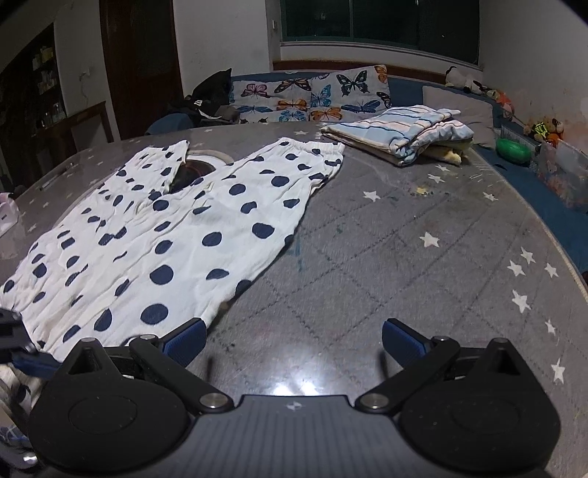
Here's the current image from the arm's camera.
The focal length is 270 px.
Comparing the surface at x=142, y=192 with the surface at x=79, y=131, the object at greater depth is the surface at x=79, y=131.
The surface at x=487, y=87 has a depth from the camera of 1.53m.
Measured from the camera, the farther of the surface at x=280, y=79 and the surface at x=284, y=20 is the surface at x=284, y=20.
